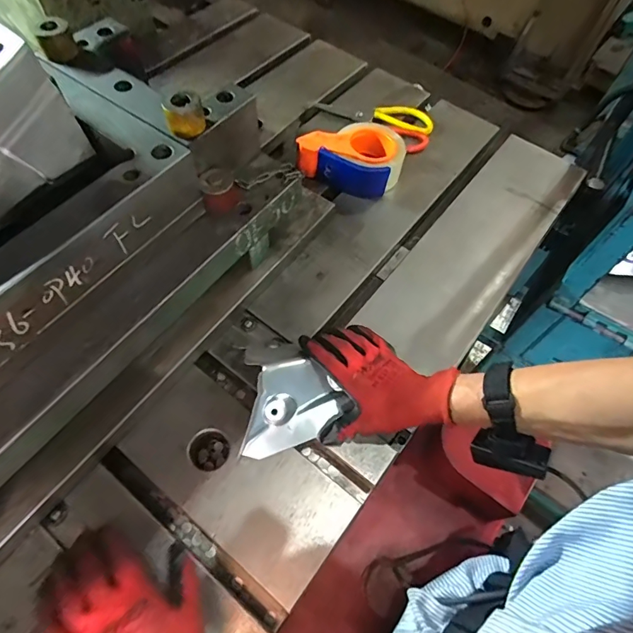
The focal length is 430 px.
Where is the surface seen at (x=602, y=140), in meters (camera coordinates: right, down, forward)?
(0.547, -0.337, 0.825)

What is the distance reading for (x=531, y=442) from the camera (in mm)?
412

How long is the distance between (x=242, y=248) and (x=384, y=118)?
1.392ft

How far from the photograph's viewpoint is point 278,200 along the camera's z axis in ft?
1.78

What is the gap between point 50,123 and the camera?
0.41 metres

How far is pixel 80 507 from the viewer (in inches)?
18.21

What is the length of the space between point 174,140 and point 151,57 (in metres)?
0.55

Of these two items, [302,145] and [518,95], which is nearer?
[302,145]

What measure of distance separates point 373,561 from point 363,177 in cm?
53.6

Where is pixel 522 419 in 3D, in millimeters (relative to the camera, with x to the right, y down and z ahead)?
(190, 95, 397)

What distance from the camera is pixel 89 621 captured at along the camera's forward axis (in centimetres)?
33.5

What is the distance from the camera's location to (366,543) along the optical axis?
537 mm

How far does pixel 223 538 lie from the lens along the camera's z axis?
454mm

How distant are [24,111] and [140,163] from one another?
0.11m

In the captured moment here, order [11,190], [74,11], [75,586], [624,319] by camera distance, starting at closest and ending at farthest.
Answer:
[75,586] → [11,190] → [74,11] → [624,319]

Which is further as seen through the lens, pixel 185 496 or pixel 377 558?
pixel 377 558

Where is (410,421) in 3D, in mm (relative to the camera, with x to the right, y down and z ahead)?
(97, 109, 447)

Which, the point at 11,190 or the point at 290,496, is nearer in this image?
the point at 11,190

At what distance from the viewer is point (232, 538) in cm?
45.3

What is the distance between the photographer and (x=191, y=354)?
0.55 meters

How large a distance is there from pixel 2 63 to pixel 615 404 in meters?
0.59

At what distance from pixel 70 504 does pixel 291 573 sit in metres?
0.25

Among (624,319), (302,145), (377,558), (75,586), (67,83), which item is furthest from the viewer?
(624,319)
